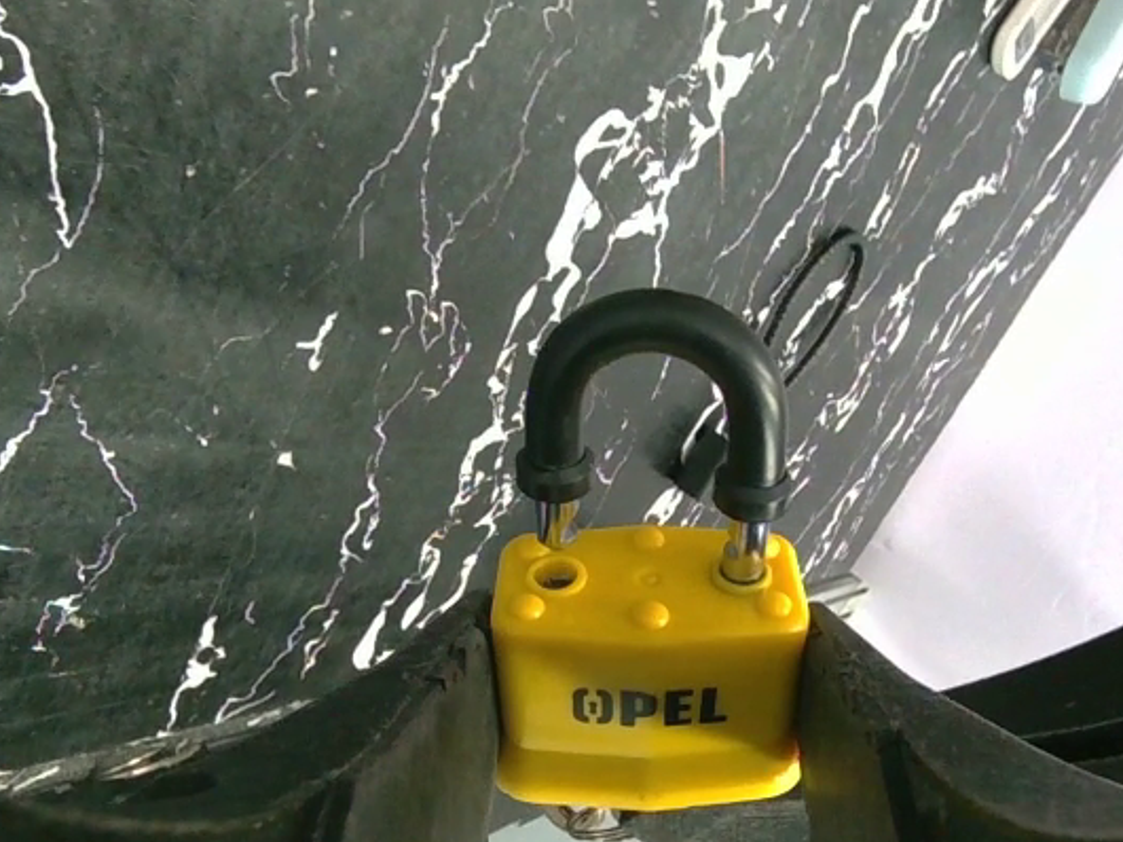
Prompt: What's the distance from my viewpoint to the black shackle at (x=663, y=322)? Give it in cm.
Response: 10.6 cm.

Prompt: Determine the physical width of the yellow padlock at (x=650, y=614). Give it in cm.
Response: 4.1 cm.

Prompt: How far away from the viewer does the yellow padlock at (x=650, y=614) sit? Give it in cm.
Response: 12.2 cm.

